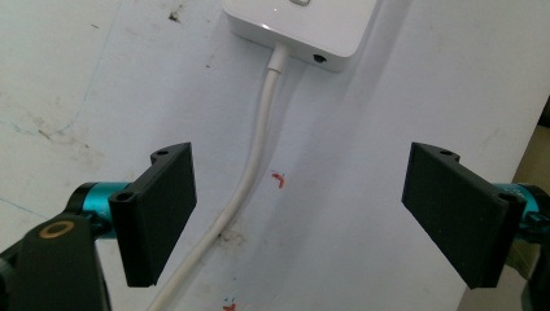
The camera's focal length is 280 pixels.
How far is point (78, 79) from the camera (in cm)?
20.0
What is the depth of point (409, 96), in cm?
18.9
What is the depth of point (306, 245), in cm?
19.2
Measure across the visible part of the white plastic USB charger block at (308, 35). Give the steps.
Physical size ≈ 7.9 cm
Endpoints: (239, 35), (362, 35)
Size in the image = 362 − 239 = 123 px
